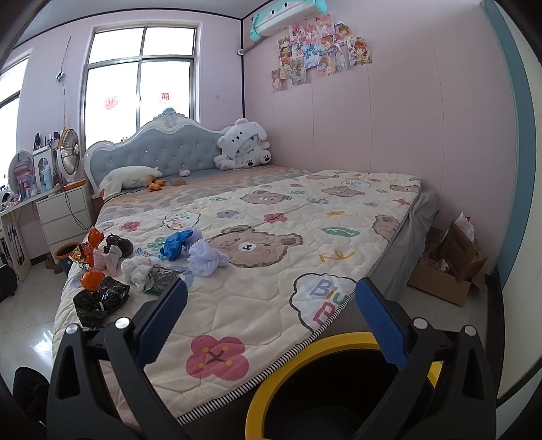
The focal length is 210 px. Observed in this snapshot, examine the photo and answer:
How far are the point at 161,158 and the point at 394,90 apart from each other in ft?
7.492

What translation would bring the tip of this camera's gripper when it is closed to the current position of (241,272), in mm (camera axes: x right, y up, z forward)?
(-62, -67, 265)

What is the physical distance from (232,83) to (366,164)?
2.087 m

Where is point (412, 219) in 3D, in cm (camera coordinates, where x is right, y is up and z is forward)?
(53.3, 0.0, 66.5)

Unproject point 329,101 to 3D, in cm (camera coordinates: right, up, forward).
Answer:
(51.6, 106.5, 160.9)

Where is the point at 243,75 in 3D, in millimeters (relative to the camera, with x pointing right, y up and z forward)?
(-413, 2037, 2397)

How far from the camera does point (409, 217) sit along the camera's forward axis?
683 millimetres

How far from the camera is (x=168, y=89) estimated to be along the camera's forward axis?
200.2cm

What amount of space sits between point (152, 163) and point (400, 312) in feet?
7.690

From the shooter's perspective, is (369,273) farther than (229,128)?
No

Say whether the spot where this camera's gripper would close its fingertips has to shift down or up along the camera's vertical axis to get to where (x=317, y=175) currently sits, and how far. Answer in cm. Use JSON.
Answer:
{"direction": "up", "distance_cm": 37.6}

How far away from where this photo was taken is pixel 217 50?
80.59 inches

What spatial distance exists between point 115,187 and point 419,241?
2.179 m

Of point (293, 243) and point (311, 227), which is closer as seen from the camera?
point (293, 243)

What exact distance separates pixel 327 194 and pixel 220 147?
1742 millimetres

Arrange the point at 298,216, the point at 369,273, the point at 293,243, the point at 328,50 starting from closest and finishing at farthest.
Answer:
the point at 369,273 < the point at 293,243 < the point at 298,216 < the point at 328,50

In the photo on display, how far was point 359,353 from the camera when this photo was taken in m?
0.251

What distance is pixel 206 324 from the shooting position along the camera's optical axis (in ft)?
0.881

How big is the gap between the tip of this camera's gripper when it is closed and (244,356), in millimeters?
170

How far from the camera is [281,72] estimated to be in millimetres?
1885

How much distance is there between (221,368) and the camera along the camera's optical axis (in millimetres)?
203

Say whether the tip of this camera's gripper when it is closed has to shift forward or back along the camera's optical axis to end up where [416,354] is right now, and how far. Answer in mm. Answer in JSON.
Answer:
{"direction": "back", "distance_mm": 82}

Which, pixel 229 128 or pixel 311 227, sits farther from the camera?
pixel 229 128

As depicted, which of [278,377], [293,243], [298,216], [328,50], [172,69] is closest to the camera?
[278,377]

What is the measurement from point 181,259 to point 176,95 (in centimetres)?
256.1

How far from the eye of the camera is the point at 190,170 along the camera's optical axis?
2201 mm

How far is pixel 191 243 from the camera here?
1.482 feet
